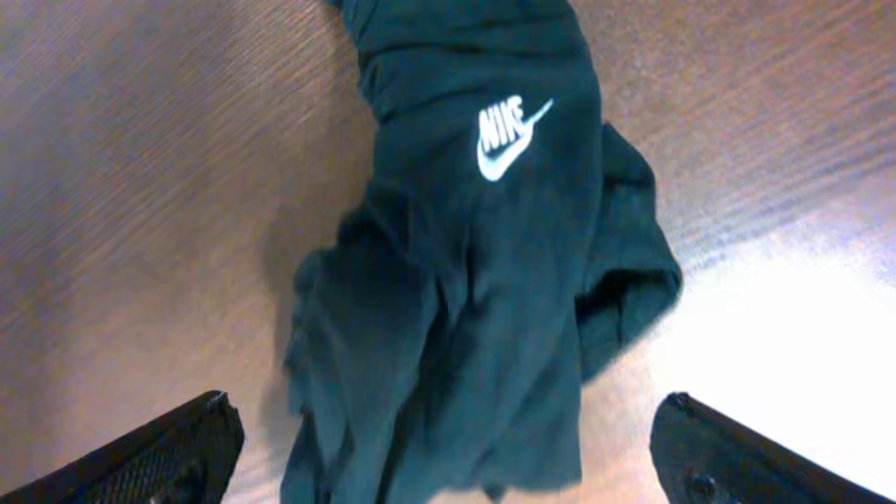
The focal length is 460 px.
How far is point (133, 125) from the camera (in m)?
0.258
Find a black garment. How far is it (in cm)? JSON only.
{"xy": [499, 273], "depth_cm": 16.6}
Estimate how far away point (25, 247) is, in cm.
28.1
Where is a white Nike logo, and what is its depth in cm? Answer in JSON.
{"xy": [501, 125], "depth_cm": 16.9}
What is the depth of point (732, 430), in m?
0.074
